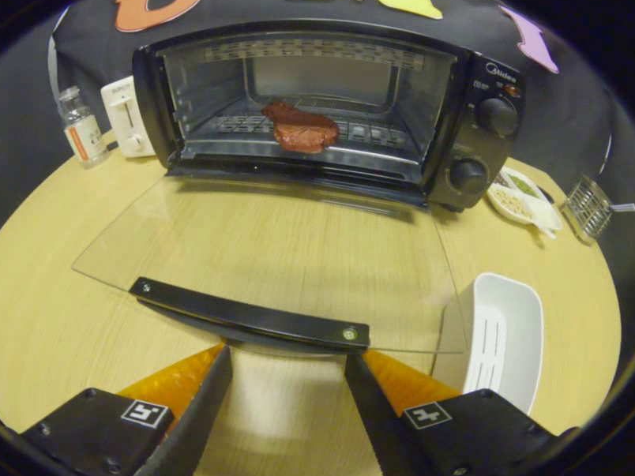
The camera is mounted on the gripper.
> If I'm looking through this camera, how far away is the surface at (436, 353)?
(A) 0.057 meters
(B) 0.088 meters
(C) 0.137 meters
C
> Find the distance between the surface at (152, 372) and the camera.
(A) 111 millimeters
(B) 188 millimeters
A
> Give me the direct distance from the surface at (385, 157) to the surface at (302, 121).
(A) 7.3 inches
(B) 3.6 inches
B
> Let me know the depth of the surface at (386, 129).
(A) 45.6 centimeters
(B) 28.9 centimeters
B
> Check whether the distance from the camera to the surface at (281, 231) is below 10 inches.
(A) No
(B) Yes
B
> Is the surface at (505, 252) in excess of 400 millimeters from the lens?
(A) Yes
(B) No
B
